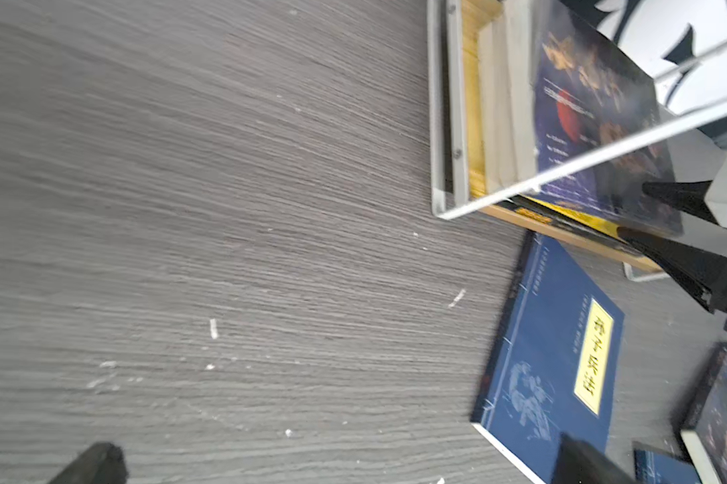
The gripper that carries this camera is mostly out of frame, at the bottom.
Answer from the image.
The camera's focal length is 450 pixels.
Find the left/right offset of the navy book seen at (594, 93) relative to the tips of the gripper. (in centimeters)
20.8cm to the right.
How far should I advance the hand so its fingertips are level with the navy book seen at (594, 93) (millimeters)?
298mm.
